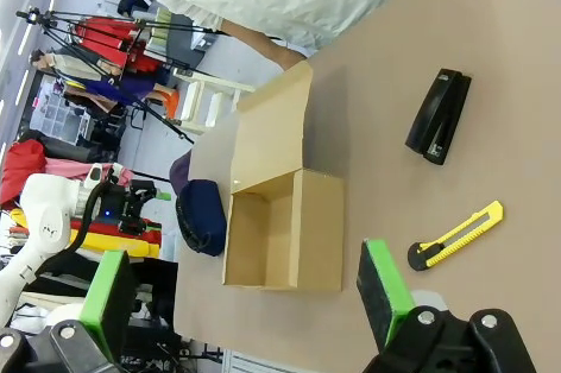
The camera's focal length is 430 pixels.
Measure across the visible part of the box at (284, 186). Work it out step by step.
Physical span ≈ 40.0 cm
Edges: (281, 289), (289, 70)
Span in pixels = √((289 - 281)² + (289 - 70)²) = 219 px
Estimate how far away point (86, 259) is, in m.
1.97
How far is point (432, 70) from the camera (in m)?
0.56
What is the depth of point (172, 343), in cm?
291.7
